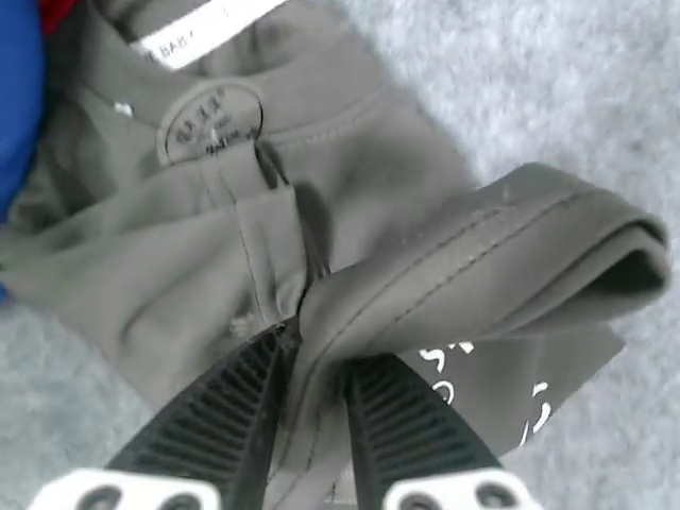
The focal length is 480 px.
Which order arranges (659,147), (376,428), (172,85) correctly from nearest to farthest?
(376,428), (172,85), (659,147)

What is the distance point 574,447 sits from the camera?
20.0 cm

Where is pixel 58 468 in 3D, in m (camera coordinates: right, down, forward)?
(-0.118, 0.086, 0.193)

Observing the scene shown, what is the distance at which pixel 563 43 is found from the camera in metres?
0.157

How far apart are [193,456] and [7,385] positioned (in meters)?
0.145

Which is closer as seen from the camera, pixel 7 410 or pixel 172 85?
pixel 172 85

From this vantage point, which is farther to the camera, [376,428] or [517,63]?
[517,63]

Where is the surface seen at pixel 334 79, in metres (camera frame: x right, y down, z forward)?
(-0.005, -0.055, 0.151)

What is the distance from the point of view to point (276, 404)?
11.1 cm

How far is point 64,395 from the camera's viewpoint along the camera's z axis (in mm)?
184

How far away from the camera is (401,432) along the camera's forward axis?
0.091 meters

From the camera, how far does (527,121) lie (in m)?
0.164

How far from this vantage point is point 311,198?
15.3cm

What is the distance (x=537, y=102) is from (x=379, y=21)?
0.059 m

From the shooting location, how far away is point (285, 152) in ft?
0.485

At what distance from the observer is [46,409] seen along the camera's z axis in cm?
18.6

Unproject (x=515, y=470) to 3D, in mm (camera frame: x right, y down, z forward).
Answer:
(69, 90, 202)

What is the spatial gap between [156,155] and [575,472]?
20.5cm

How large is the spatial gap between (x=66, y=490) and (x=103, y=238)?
3.60 inches

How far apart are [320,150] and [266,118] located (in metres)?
0.019

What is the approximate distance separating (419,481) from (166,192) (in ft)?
0.355

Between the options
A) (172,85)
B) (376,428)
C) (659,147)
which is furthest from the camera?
(659,147)

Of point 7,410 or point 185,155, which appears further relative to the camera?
point 7,410
